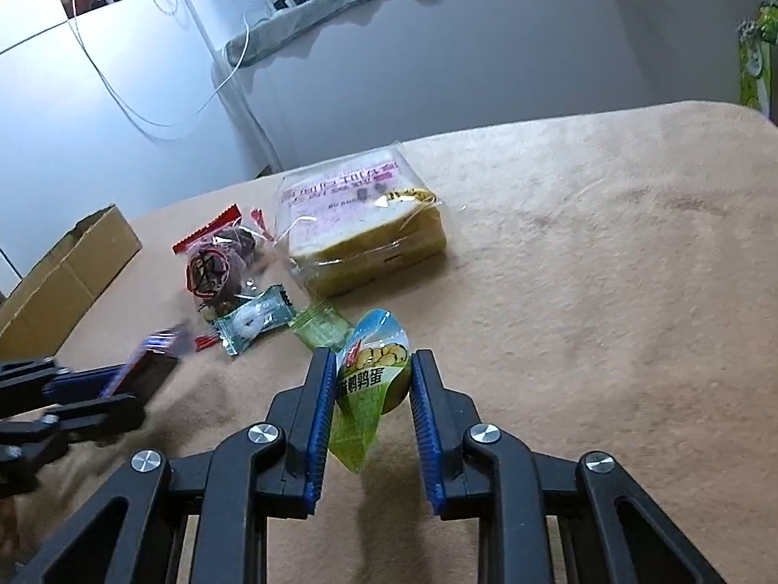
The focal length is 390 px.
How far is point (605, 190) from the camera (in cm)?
19.1
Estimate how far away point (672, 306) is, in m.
0.120
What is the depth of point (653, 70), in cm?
50.4
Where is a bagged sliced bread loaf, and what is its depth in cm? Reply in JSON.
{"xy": [365, 226], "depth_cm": 19.6}
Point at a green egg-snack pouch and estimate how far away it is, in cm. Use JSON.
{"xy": [369, 381], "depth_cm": 10.5}
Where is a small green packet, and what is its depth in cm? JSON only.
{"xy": [322, 327], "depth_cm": 19.1}
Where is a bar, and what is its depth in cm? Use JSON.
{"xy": [150, 361], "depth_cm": 15.4}
